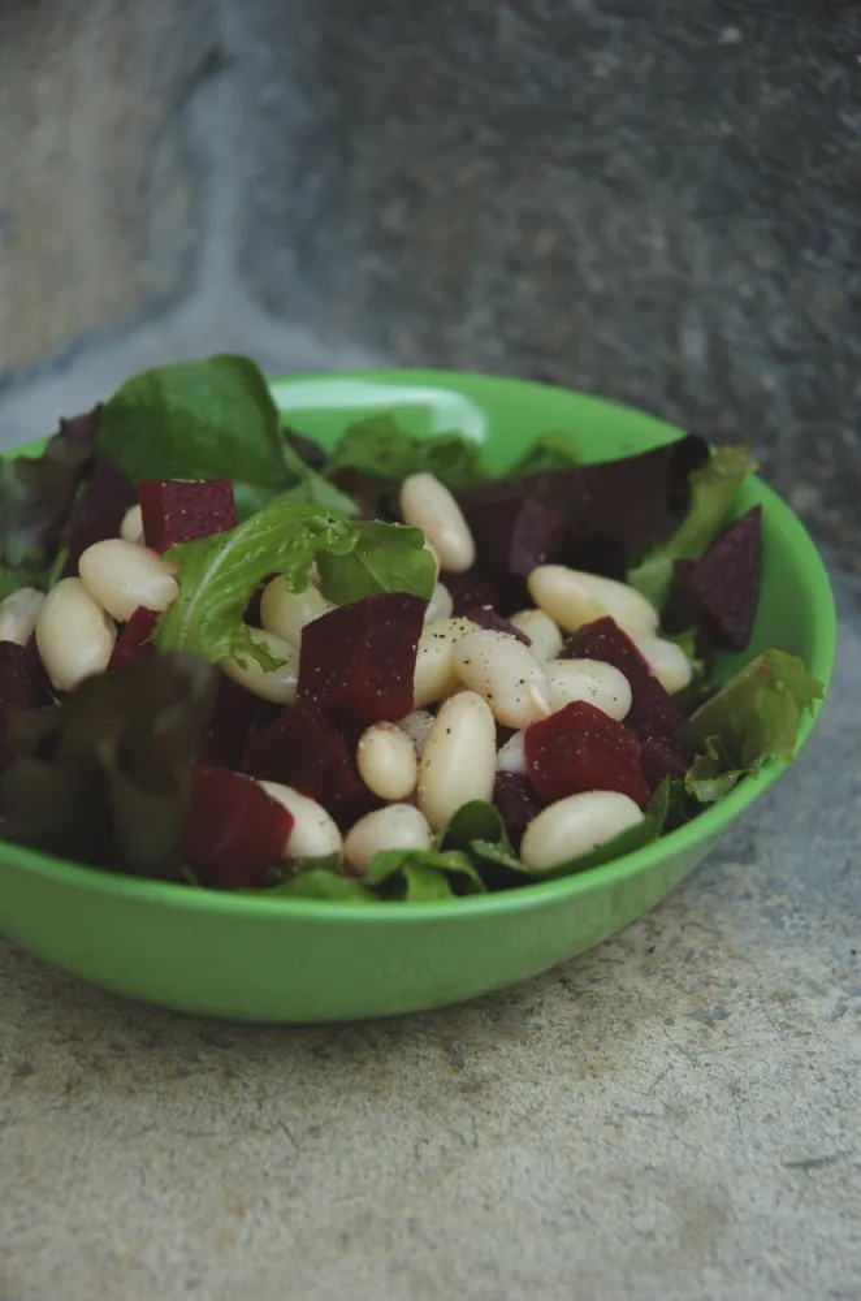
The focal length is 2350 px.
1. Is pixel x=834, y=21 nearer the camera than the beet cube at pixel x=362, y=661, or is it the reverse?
Going with the beet cube at pixel x=362, y=661.
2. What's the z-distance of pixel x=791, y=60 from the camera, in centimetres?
Roughly 40.2 centimetres.
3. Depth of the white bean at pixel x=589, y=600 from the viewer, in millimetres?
I'd estimate 341 millimetres.
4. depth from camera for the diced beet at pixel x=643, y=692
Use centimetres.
Looks like 32.6 centimetres.
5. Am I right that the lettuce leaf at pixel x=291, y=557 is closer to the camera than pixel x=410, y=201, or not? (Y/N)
Y
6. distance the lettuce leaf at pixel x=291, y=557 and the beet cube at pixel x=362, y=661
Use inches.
Close to 0.8 inches.
